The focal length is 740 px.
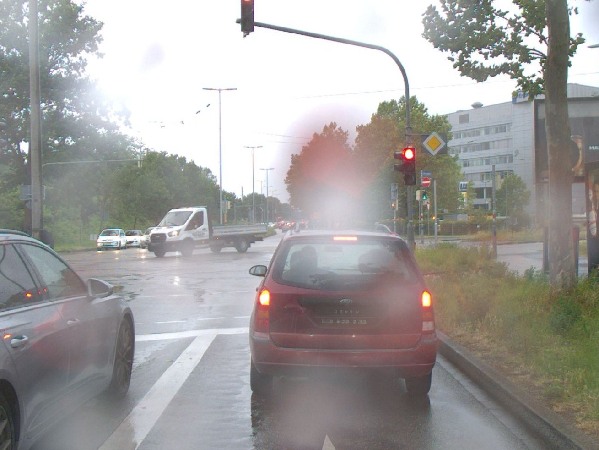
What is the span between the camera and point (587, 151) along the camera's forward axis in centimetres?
694

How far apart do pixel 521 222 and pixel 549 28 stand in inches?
69.3

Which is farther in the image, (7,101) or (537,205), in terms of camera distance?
(7,101)

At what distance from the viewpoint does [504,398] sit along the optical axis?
279 inches

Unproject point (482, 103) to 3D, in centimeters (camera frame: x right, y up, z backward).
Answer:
(179, 113, -720)

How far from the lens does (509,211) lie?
711cm

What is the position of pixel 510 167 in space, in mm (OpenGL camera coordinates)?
(2029, 530, -7054)

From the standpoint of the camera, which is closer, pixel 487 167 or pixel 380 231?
pixel 380 231

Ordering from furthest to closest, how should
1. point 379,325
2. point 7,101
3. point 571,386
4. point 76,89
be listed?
1. point 76,89
2. point 7,101
3. point 571,386
4. point 379,325

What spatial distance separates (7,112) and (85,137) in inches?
300

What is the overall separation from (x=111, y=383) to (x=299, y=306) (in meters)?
1.62

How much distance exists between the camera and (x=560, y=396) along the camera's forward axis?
6897 millimetres

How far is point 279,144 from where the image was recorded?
20.4 ft

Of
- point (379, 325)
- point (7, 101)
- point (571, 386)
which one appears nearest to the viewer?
point (379, 325)

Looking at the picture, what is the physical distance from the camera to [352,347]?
6056 mm

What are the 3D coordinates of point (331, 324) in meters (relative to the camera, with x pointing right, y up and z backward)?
(0.26, -0.78, -6.06)

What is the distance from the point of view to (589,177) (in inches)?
275

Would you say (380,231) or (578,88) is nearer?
(380,231)

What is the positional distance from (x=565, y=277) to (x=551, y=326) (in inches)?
78.0

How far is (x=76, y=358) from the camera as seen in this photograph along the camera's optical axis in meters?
5.06

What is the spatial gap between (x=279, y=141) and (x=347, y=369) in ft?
6.17

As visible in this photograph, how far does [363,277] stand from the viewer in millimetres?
6077

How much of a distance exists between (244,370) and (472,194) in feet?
9.11
